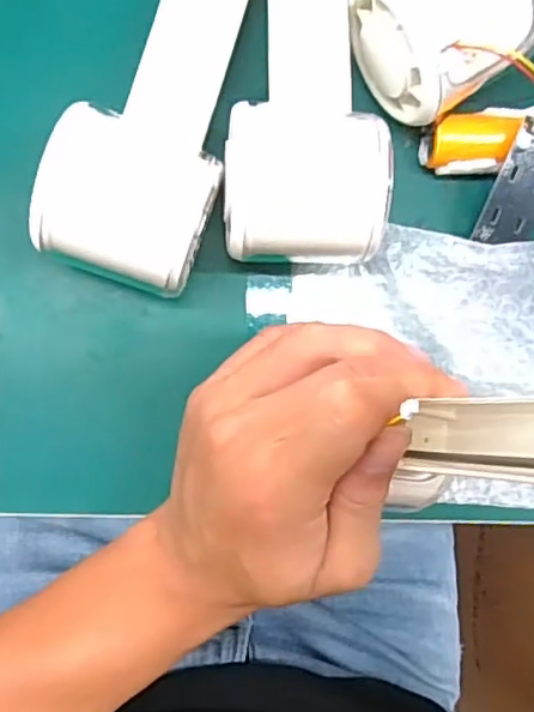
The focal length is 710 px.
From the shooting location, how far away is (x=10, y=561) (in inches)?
16.97

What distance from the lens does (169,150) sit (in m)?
0.28

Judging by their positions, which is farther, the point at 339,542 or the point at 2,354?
the point at 2,354

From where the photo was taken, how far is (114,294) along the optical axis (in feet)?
1.01

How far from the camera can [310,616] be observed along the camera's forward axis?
44.9cm

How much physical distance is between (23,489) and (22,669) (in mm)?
74

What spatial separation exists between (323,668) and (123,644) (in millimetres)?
202

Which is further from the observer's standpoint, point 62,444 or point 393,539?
point 393,539

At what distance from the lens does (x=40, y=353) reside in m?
0.31

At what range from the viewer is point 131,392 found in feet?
1.02

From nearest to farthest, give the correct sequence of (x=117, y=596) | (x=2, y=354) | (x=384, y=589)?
(x=117, y=596) → (x=2, y=354) → (x=384, y=589)

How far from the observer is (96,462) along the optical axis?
309 mm

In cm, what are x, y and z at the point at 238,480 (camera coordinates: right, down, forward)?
(-0.9, 4.0, 22.2)

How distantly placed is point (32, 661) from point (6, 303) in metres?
0.15

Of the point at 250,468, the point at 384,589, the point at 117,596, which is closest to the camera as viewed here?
the point at 250,468

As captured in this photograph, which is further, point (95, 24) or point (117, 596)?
point (95, 24)

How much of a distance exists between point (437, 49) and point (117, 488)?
0.22 m

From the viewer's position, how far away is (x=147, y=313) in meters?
0.31

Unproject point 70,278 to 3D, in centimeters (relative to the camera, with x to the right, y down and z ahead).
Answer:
(-8.4, -3.2, 30.6)

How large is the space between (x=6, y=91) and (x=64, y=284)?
8.2 centimetres

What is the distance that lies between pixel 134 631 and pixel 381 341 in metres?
0.14

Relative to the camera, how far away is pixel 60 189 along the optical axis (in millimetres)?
256

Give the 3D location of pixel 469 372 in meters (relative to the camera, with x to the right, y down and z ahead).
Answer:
(0.089, 0.007, 0.307)
